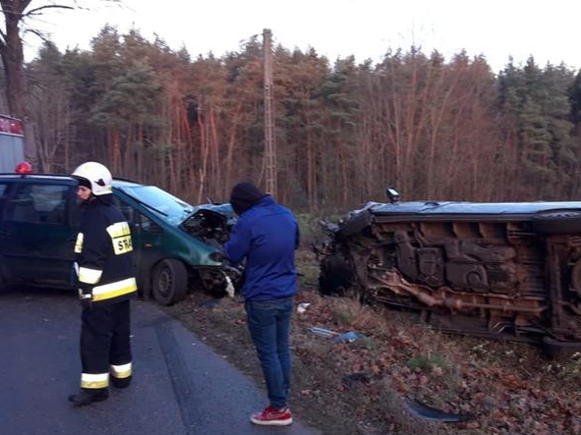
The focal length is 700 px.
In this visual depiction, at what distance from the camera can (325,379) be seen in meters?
5.93

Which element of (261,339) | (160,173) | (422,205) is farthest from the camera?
(160,173)

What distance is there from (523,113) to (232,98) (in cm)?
1599

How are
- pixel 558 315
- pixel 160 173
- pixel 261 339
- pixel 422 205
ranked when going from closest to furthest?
pixel 261 339
pixel 558 315
pixel 422 205
pixel 160 173

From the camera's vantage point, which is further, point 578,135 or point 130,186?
point 578,135

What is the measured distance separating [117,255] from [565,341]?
4941 millimetres

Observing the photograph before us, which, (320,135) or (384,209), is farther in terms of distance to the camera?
(320,135)

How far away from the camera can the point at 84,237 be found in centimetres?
529

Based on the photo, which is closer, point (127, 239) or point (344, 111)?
point (127, 239)

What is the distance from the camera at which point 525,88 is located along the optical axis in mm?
40346

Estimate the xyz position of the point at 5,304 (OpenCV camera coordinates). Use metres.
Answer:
(-3.72, 1.14, 9.26)

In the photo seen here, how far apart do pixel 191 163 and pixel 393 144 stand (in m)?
18.6

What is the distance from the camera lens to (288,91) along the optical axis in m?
41.4

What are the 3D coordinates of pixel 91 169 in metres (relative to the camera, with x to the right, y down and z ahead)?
(-1.49, -0.36, 5.30)

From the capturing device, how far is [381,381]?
5.78 metres

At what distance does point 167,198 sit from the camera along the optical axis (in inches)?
413

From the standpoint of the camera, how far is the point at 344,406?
211 inches

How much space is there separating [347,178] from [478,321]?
49.9ft

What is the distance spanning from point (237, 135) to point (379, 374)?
34.7 m

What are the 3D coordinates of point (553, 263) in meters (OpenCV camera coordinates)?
(2.85, 0.50, 7.52)

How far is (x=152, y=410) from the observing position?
5.29m

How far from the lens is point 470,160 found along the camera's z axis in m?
21.8

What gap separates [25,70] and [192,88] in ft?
63.0
